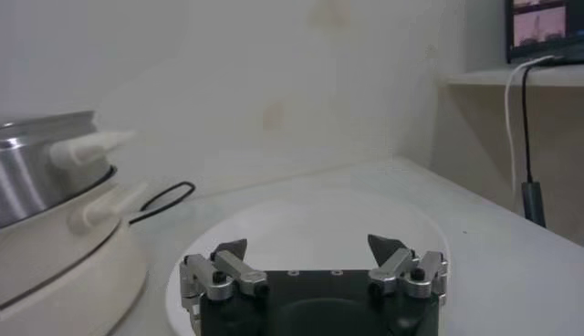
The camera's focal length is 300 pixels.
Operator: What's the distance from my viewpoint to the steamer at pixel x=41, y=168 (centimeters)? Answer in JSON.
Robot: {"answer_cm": 25.4}
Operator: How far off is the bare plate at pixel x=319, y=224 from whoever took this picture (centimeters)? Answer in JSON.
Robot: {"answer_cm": 44.2}
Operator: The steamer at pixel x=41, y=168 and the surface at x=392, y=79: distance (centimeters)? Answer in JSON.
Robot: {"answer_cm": 61.8}
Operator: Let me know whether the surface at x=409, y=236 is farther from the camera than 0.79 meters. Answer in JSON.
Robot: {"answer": false}
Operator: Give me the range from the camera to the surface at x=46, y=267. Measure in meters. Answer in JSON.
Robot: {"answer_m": 0.259}
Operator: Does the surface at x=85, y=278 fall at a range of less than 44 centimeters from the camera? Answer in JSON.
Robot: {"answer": true}
